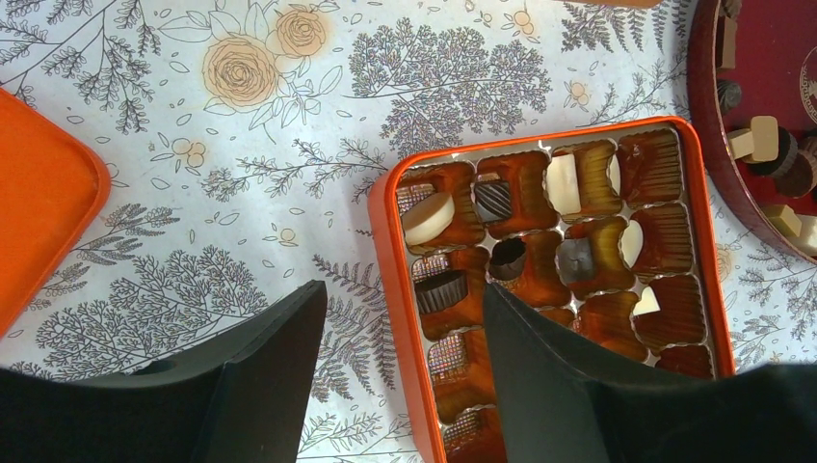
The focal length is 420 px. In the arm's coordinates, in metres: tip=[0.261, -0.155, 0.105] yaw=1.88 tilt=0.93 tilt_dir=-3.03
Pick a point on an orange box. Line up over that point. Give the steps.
Orange box: pixel (388, 251)
Where the gripper would land: (363, 273)
Error right in the image ≈ 0.007 m
Error up in the image ≈ 0.013 m
Image right, in the arm's axes = (cos(yaw), sin(yaw)) = (cos(1.88), sin(1.88)) = (-0.304, 0.953)
Image up, in the arm's axes = (-sin(yaw), cos(yaw)) = (-0.953, -0.304)
Move = error right × image right + error up × image up = 0.007 × (-0.304, 0.953) + 0.013 × (-0.953, -0.304) = (-0.015, 0.003) m
Target = tip + move = (0.261, -0.155) + (-0.015, 0.003) = (0.246, -0.152) m
Distance to move = √((-0.015)² + 0.003²) = 0.015 m
Already lined up (within 0.02 m)? 0.015 < 0.02, so yes
